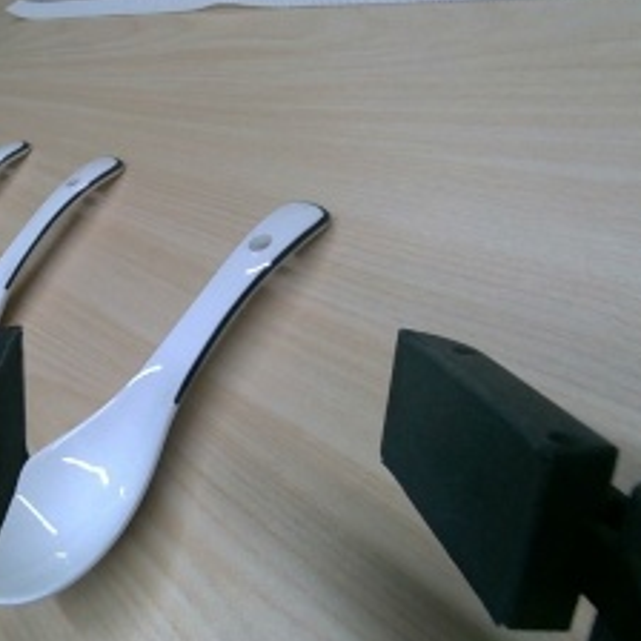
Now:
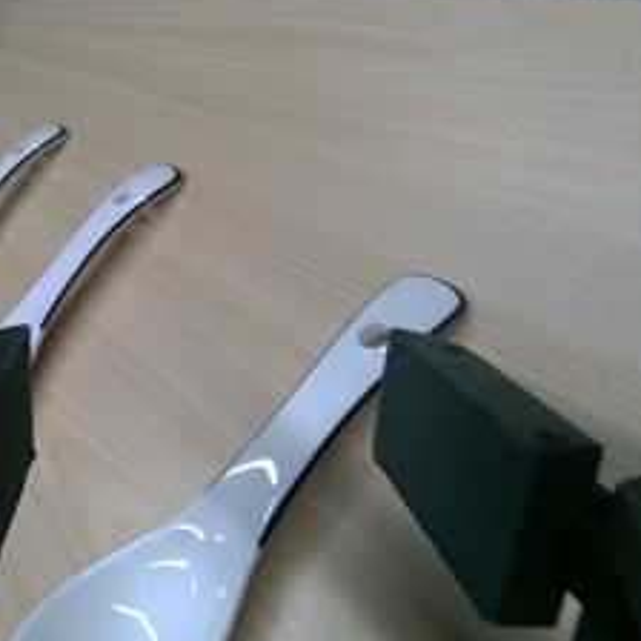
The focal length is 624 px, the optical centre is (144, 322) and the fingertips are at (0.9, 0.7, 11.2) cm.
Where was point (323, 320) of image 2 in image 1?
[227, 248]
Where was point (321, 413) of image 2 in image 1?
[218, 303]
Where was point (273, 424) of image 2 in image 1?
[181, 323]
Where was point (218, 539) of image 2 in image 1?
[142, 405]
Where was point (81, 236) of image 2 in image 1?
[37, 216]
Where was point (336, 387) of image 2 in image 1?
[230, 285]
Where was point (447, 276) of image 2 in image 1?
[316, 200]
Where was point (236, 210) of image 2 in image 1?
[164, 183]
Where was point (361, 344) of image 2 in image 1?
[251, 250]
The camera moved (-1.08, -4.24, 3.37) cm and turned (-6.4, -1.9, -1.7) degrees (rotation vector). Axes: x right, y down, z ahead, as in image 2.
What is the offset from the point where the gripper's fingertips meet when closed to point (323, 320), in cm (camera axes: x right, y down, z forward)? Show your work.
In image 1: (227, 248)
Lens distortion: small
Without the rotation = (227, 248) rotated by (6.4, 1.9, 1.7) degrees = (253, 178)
Shift in y = 178 − 320 = -142 px
Pixels from centre = 178 − 322 = -144 px
Depth = (focal length × move down − pixels from centre × move ahead) ÷ shift = (624 × (-4.24) − (-144) × 3.37) ÷ (-142) = (-2645.76 − (-485.28)) ÷ (-142) = -2160.48 ÷ (-142) = 15.2 cm
Right of the camera = (x − centre x) × depth ÷ focal length = (323 − 144) × 15.2 ÷ 624 = 4.4 cm
Down from the camera = (y − centre y) × depth ÷ focal length = (320 − 322) × 15.2 ÷ 624 = 0.0 cm
From the fingertips = (right, down, depth) − fingertips = (4.4, 0.0, 15.2) − (0.9, 0.7, 11.2) = (3.5, -0.7, 4.0) cm
Between the fingers? no
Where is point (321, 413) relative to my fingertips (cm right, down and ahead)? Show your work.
In image 1: (218, 303)
Lens distortion: small
Without the rotation = (218, 303) rotated by (6.4, 1.9, 1.7) degrees = (241, 235)
Shift in y = 235 − 413 = -178 px
Pixels from centre = 235 − 322 = -87 px
Depth = (focal length × move down − pixels from centre × move ahead) ÷ shift = (624 × (-4.24) − (-87) × 3.37) ÷ (-178) = (-2645.76 − (-293.19)) ÷ (-178) = -2352.57 ÷ (-178) = 13.2 cm
Right of the camera = (x − centre x) × depth ÷ focal length = (321 − 144) × 13.2 ÷ 624 = 3.7 cm
Down from the camera = (y − centre y) × depth ÷ focal length = (413 − 322) × 13.2 ÷ 624 = 1.9 cm
From the fingertips = (right, down, depth) − fingertips = (3.7, 1.9, 13.2) − (0.9, 0.7, 11.2) = (2.8, 1.2, 2.0) cm
Between the fingers? no
